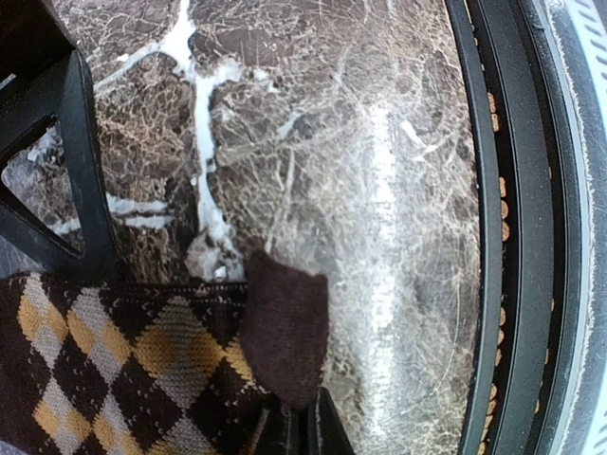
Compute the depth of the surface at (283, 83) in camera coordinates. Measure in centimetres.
~10.6 cm
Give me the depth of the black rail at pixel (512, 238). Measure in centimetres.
~10.7 cm
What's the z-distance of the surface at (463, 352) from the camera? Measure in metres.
~0.104 m
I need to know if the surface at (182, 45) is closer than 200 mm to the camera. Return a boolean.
True
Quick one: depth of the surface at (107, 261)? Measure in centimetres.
~9.4 cm
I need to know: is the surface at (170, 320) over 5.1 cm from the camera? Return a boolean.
True
